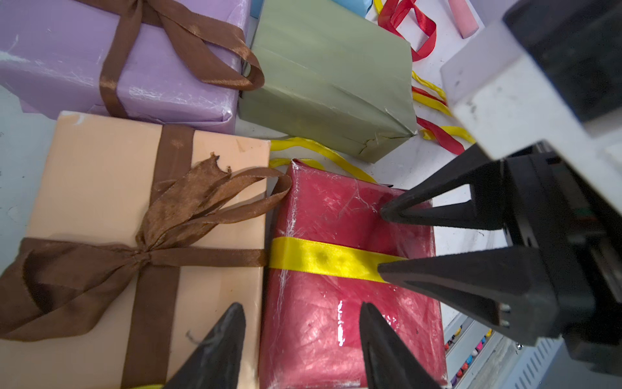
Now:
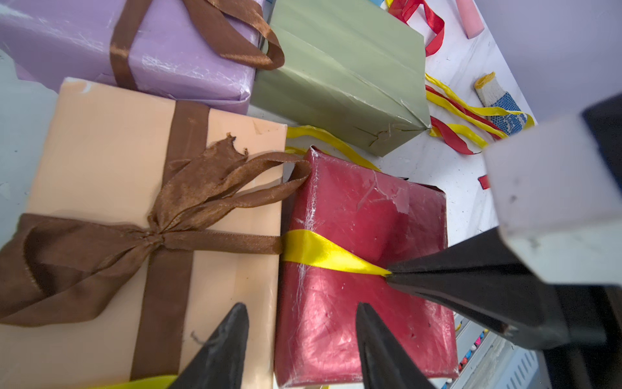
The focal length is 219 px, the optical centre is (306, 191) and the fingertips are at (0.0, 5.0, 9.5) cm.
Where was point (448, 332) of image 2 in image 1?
[435, 338]
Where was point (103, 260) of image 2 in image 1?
[95, 278]
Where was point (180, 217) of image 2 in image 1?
[166, 235]
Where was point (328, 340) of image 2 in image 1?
[309, 348]
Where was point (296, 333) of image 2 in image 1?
[276, 341]
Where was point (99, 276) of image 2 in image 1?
[91, 293]
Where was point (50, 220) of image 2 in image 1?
[46, 243]
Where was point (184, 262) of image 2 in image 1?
[171, 278]
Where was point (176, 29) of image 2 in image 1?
[160, 59]
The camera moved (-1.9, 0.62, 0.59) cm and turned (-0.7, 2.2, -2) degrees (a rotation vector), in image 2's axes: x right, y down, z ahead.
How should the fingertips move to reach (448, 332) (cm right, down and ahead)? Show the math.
In image 1: (435, 338)
Lens distortion: small
Corrected for the turn = (435, 338) rotated by (0.7, -2.2, 2) degrees = (418, 335)
Disparity in x = 418 − 448 = -30 px
Pixels from centre = 418 − 306 = 112 px
Depth = (focal length × move right − pixels from centre × move ahead) / disparity = (219 × (-1.9) − 112 × 0.59) / (-30) = (-416.1 − 66.08) / (-30) = -482.18 / (-30) = 16.1 cm
Right of the camera ≈ 10.5 cm
Down from the camera ≈ 9.7 cm
Offset = (right, down, depth) − fingertips = (10.5, 9.7, 16.1) − (0.0, 5.0, 9.5) = (10.5, 4.7, 6.6) cm
Between the fingers? no
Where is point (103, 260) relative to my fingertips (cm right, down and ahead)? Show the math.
In image 1: (95, 278)
Lens distortion: small
Corrected for the turn = (95, 278) rotated by (0.7, -2.2, 2) degrees = (76, 270)
Disparity in x = 76 − 103 = -27 px
Pixels from centre = 76 − 306 = -230 px
Depth = (focal length × move right − pixels from centre × move ahead) / disparity = (219 × (-1.9) − (-230) × 0.59) / (-27) = (-416.1 − (-135.7)) / (-27) = -280.4 / (-27) = 10.4 cm
Right of the camera ≈ -9.6 cm
Down from the camera ≈ 3.1 cm
Offset = (right, down, depth) − fingertips = (-9.6, 3.1, 10.4) − (0.0, 5.0, 9.5) = (-9.6, -1.9, 0.9) cm
Between the fingers? no
